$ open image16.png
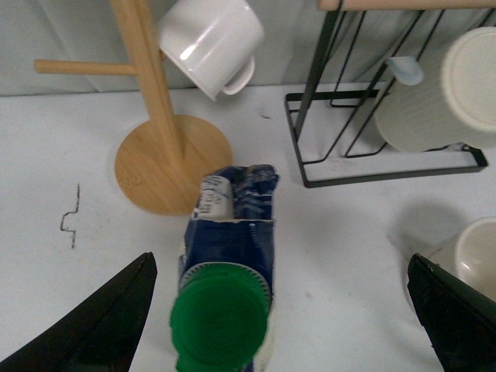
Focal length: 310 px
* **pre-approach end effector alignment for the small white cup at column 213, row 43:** Left 33 mm / up 51 mm
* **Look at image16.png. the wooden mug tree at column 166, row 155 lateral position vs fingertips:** Left 89 mm
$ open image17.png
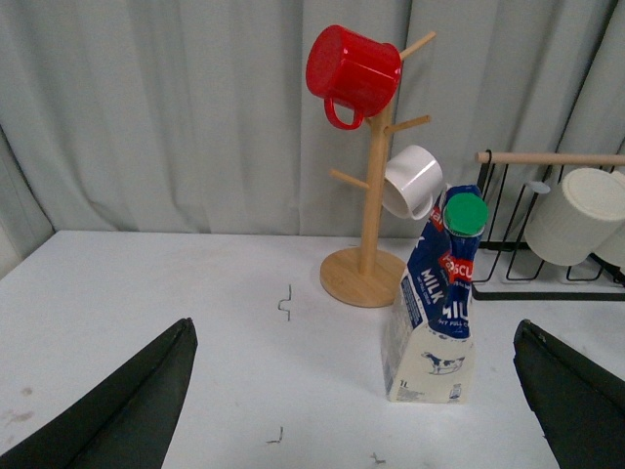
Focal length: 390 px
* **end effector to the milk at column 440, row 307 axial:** 163 mm
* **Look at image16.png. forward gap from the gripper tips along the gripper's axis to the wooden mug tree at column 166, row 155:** 206 mm
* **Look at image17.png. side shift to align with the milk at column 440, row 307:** Right 92 mm
